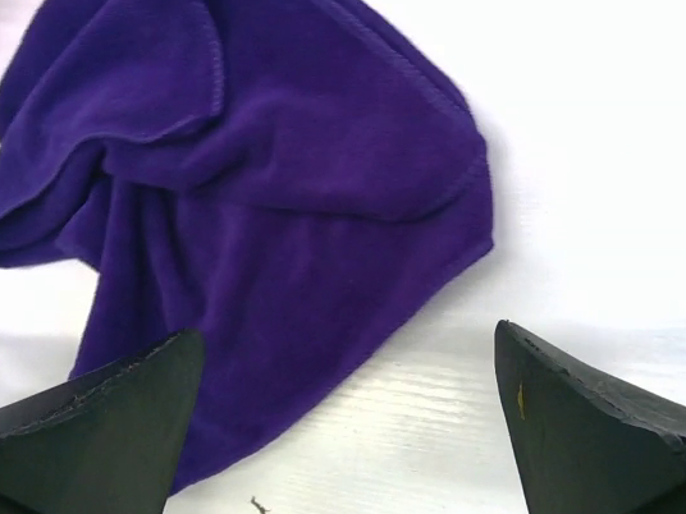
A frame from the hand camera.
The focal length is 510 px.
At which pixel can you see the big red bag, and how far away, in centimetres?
I don't see a big red bag.

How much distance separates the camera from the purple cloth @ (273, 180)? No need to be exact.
Roughly 25cm

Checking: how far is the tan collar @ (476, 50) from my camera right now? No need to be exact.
I can't find the tan collar in this picture.

